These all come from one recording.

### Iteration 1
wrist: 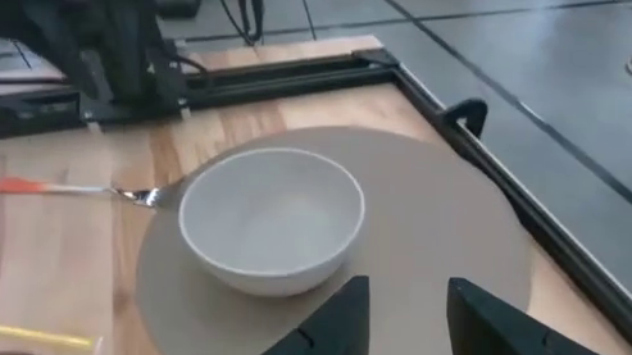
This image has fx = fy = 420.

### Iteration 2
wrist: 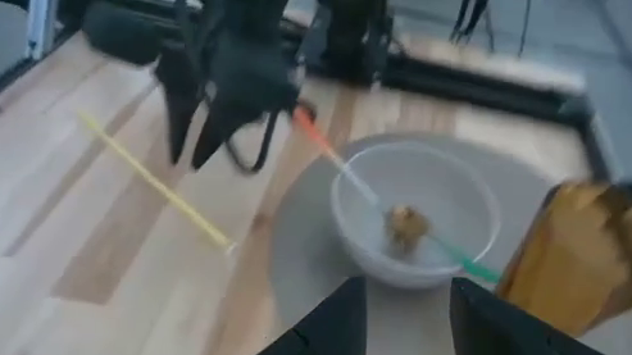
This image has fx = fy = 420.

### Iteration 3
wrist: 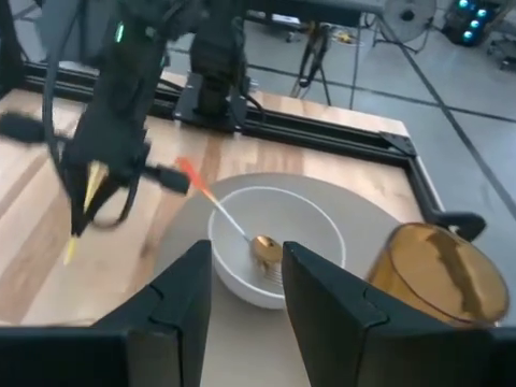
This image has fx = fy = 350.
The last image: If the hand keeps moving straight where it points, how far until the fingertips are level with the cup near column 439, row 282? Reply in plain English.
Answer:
For the fingertips to be even with the cup near column 439, row 282, the arm must advance 12.5cm.
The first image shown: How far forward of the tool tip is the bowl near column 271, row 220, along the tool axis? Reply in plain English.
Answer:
The axial distance from the jaws to the bowl near column 271, row 220 is 29.6cm.
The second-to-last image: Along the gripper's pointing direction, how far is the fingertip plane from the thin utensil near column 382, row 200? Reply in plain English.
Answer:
The approach-axis offset between the TCP and the thin utensil near column 382, row 200 is 32.2cm.
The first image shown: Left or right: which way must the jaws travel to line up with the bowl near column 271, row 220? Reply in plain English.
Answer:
In the photo, the bowl near column 271, row 220 is found to the left of the gripper.
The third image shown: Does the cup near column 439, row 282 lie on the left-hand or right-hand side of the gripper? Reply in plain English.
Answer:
Aligning the TCP with the cup near column 439, row 282 requires a shift to the right.
